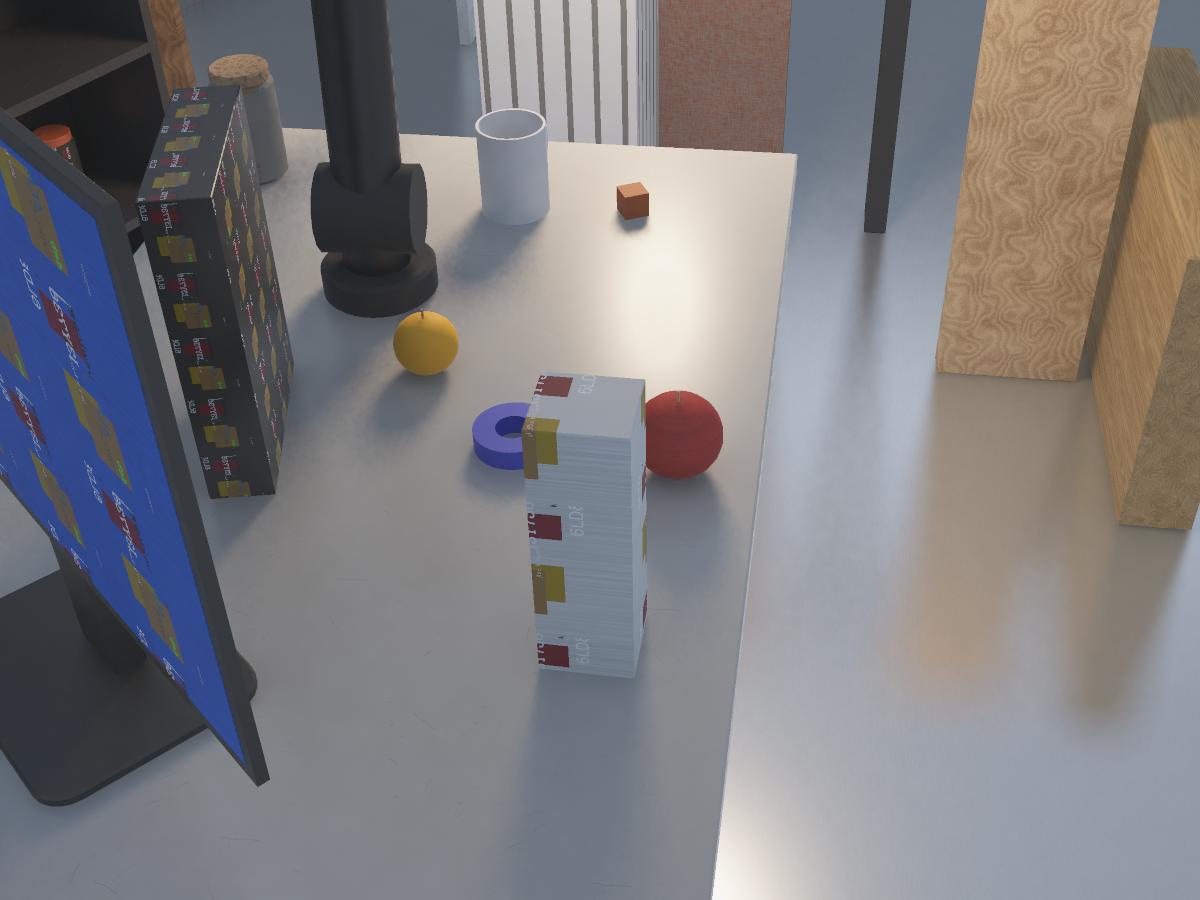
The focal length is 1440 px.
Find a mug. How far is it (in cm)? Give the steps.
Position in the image: (513, 166)
Edge pixels: (510, 109), (514, 224)
Span in the image = √((514 - 510)² + (224 - 109)²) = 115 px
True span ≈ 12.6 cm
Distance from the camera = focal length × true span / span in the image = 1440 × 12.6 / 115 = 157.8 cm
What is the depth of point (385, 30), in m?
1.317
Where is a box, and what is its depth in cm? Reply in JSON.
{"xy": [587, 521], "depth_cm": 96.1}
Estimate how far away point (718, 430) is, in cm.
119.7
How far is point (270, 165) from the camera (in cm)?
164.2
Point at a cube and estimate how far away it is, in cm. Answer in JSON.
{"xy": [632, 200], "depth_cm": 156.0}
